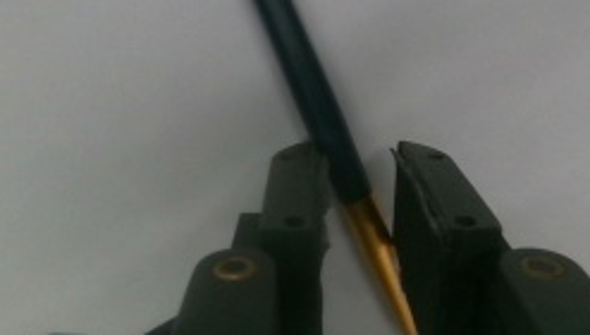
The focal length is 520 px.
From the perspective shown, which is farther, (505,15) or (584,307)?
(505,15)

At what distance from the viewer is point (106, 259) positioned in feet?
0.37

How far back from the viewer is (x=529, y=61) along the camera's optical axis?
0.368 feet

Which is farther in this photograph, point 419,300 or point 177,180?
point 177,180

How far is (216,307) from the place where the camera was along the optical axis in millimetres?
62

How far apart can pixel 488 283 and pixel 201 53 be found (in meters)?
0.07

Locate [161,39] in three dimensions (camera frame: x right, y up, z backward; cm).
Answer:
(-2.7, 2.6, -10.3)

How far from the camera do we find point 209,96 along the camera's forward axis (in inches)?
4.20

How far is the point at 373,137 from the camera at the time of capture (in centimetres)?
11.2

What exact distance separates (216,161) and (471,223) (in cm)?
5.6

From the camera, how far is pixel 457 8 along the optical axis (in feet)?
0.35

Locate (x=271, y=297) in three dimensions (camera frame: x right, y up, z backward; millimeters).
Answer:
(-3, -16, -64)

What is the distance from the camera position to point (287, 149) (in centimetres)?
10.7

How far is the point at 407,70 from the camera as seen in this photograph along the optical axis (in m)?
0.11

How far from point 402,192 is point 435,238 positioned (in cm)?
1.7

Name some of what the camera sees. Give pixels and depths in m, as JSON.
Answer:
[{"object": "gold metal ferrule", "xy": [376, 245], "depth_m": 0.107}]

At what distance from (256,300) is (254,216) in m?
0.03
